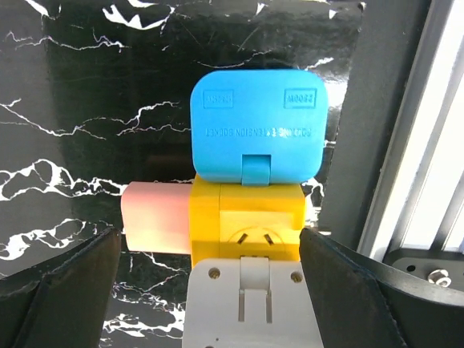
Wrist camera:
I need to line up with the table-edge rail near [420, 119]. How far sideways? 128 mm to the right
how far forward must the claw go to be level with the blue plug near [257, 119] About 40 mm
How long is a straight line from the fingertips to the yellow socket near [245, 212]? About 22 mm
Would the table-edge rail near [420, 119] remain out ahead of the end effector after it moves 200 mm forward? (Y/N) N
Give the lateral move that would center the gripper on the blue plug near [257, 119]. 23 mm to the right
